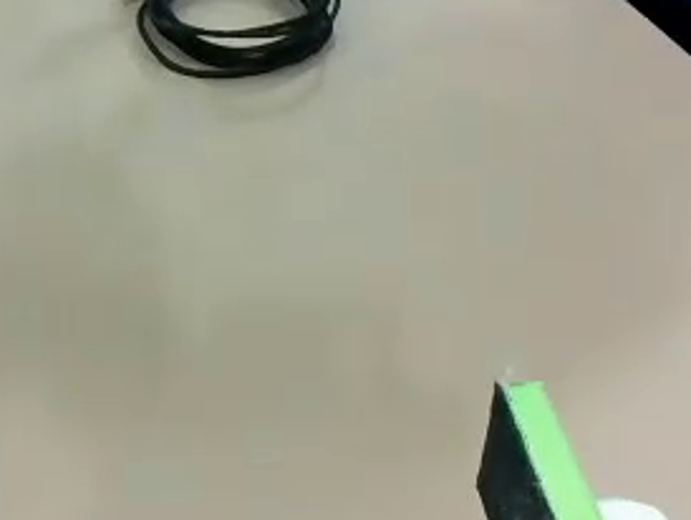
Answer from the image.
What's the distance to the surface at (x=545, y=41) from the camera position (cm)? No need to be exact. Return JSON.
Answer: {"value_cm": 62}
distance the surface at (x=487, y=46) and the surface at (x=64, y=392)
I need it in cm. No need to be exact. Return JSON.
Answer: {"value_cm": 37}
Tell me the distance from the camera to the surface at (x=487, y=46). I need it in cm. No need to be exact. Return JSON.
Answer: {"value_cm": 61}
Which one is closer to the lens, the surface at (x=64, y=392) or the surface at (x=11, y=92), in this image? Return JSON.
Answer: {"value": "surface at (x=64, y=392)"}
From the viewpoint of this shot, is the surface at (x=109, y=183) under 90 cm away? Return JSON.
Answer: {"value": true}
What's the camera depth reading for the surface at (x=44, y=382) (cm)? No need to be exact. Return JSON.
Answer: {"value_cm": 40}
does the surface at (x=571, y=225) sit further than 21 cm away from the lens
Return JSON.
Answer: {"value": true}
